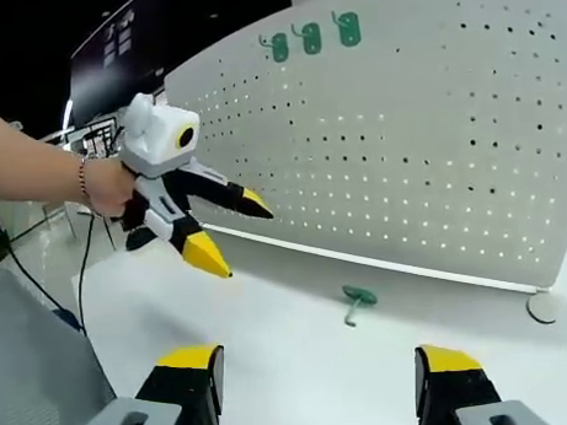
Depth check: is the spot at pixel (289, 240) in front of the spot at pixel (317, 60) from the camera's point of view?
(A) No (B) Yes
(A)
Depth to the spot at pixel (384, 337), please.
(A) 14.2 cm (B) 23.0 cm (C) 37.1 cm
(B)
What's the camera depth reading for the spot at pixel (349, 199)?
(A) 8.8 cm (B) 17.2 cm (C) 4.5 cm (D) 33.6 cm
(D)
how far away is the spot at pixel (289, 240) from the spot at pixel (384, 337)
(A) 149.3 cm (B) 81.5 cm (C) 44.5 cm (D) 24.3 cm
(D)
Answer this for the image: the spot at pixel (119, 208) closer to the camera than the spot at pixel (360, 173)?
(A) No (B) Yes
(B)
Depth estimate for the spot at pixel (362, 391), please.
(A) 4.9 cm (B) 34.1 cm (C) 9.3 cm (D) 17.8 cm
(D)
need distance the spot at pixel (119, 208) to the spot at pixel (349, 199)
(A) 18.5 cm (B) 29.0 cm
(B)
